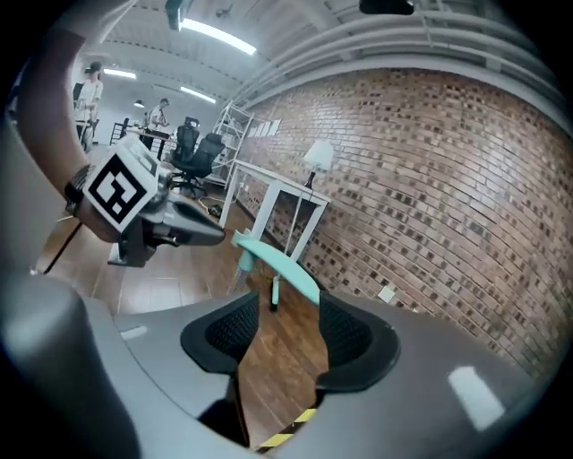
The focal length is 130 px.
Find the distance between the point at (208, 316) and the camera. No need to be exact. 2 in
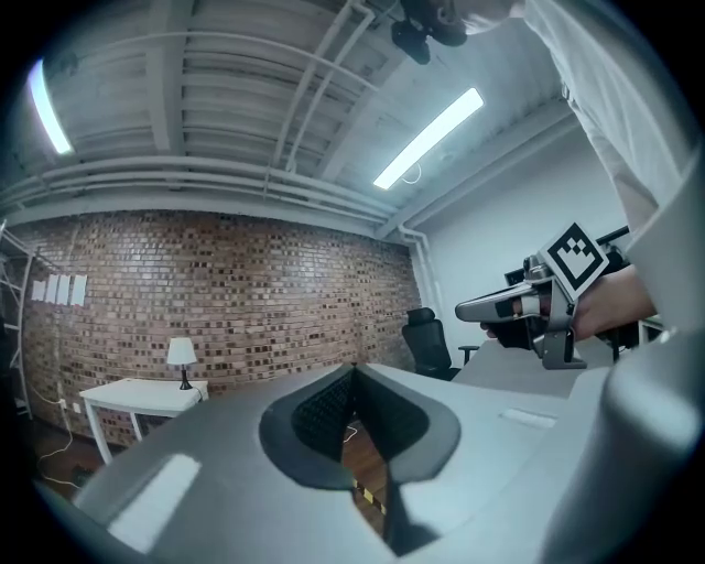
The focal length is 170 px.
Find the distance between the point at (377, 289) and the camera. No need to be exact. 90 in
